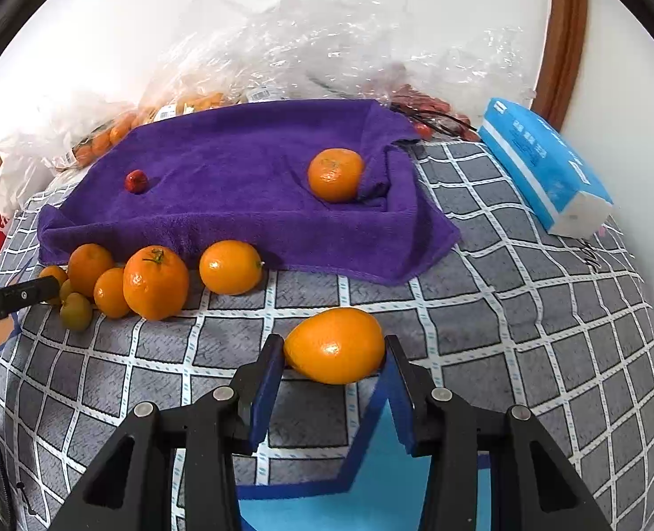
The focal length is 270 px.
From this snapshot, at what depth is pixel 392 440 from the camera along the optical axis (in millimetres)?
103

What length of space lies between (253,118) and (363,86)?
0.13 meters

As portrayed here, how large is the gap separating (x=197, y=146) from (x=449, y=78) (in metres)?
0.35

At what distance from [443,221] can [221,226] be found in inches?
5.56

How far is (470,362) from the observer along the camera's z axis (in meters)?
0.12

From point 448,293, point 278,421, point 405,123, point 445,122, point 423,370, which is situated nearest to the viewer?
point 423,370

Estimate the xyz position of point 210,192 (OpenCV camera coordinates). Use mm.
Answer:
(-100, -63, 216)

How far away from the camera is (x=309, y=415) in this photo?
0.11 m

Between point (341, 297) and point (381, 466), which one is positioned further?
point (341, 297)

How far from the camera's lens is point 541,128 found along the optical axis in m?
0.18

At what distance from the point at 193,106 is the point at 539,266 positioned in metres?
0.43

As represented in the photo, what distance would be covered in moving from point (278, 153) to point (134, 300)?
0.19 metres

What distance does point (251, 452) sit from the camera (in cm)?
6.2

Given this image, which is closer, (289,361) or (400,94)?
(289,361)

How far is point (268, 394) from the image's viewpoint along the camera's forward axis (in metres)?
0.08

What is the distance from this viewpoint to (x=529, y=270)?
15.0 cm

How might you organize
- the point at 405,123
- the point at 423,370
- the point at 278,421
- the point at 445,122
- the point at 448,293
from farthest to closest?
1. the point at 445,122
2. the point at 405,123
3. the point at 448,293
4. the point at 278,421
5. the point at 423,370

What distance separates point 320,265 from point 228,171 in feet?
0.48

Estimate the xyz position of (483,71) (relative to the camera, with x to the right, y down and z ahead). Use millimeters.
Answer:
(219, -278, 268)

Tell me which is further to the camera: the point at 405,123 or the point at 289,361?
the point at 405,123

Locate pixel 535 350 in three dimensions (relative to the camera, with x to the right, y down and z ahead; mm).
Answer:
(119, 48, 118)

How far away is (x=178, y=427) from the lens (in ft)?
0.20

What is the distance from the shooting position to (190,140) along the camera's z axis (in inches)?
11.16
